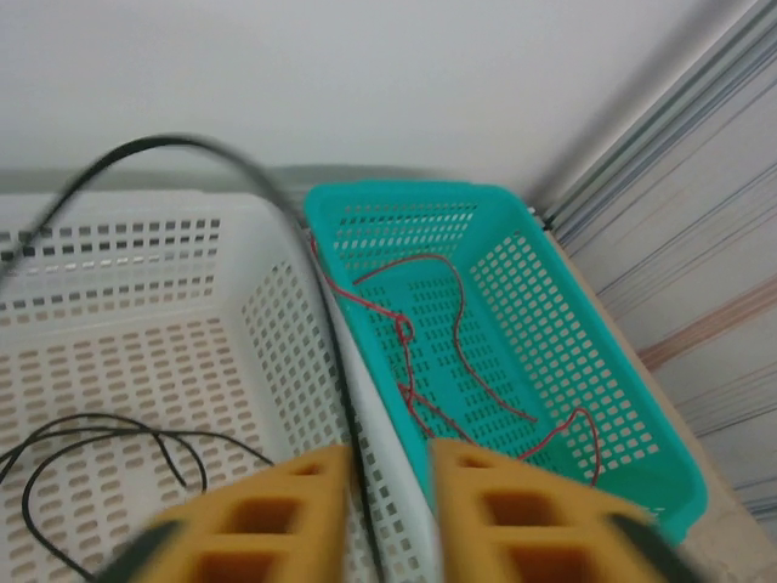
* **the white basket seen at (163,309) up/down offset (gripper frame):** 4.2 inches down
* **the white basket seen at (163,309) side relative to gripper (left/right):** left
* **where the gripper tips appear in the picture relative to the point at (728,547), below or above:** above
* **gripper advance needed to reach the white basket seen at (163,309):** 10.2 inches
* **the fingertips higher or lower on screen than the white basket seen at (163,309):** lower
